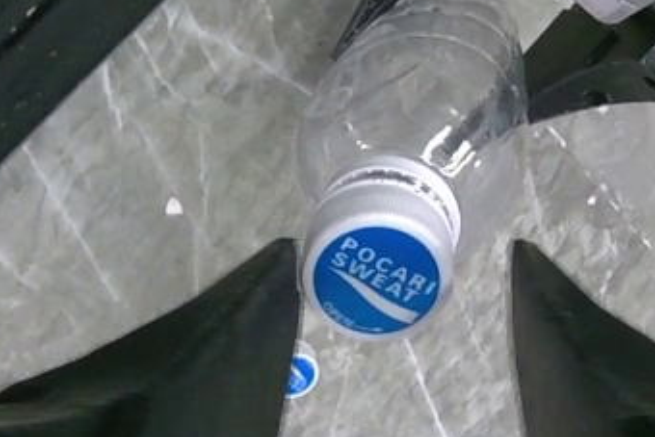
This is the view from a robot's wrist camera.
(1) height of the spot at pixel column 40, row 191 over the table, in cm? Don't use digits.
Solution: Zero centimetres
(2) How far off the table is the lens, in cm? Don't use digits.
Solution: Thirty-eight centimetres
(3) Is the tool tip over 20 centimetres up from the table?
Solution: Yes
